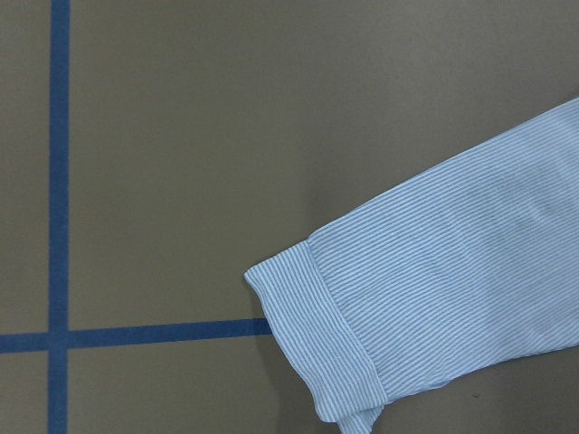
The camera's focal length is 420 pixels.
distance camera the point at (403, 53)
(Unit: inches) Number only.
11.0
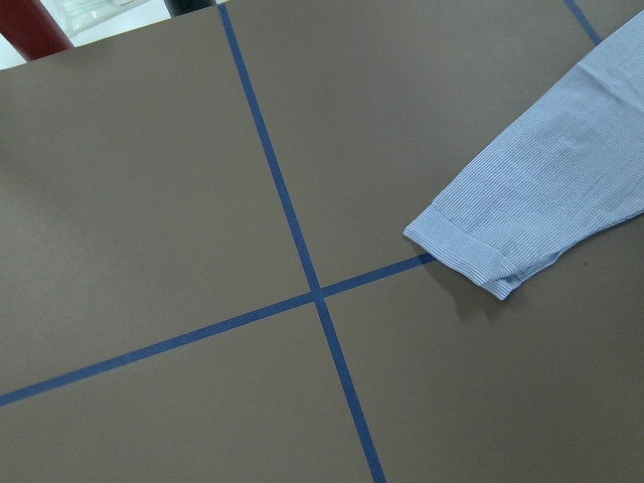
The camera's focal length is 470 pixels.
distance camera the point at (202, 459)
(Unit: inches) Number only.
16.4
